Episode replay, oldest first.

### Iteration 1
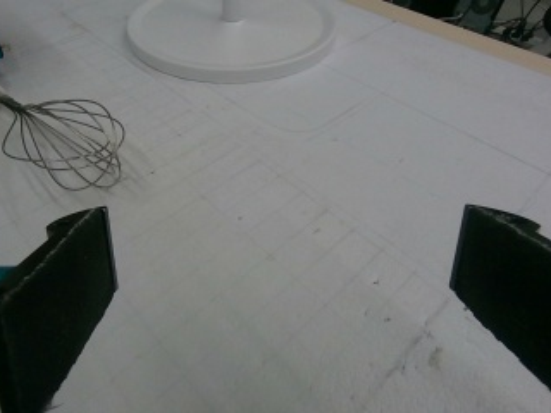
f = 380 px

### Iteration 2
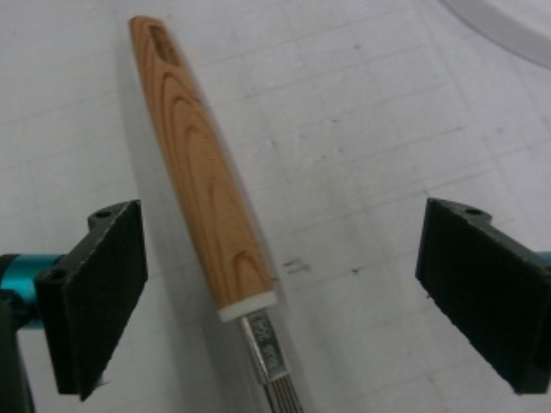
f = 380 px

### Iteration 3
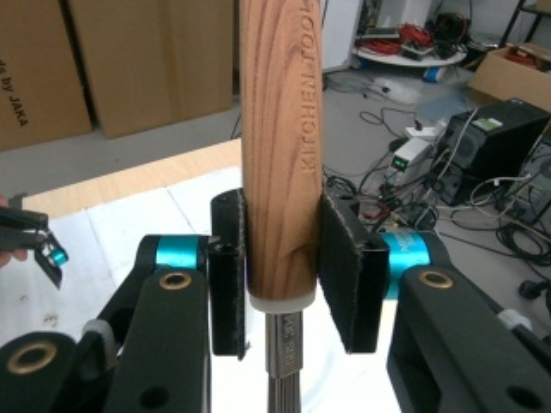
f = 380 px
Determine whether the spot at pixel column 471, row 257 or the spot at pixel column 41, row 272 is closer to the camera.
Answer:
The spot at pixel column 41, row 272.
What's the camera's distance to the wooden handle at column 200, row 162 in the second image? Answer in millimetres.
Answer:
121 millimetres.
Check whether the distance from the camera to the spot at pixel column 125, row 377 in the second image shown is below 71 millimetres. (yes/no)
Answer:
No.
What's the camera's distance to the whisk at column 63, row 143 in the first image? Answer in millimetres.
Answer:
248 millimetres.
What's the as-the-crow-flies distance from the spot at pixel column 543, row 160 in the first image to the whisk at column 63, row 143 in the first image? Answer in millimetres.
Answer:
325 millimetres.
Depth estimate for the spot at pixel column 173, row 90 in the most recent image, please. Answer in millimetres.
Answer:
1805 millimetres.
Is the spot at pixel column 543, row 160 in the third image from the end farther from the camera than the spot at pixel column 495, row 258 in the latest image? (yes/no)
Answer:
No.
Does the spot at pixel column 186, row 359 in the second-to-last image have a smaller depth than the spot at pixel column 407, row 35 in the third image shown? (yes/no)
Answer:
Yes.
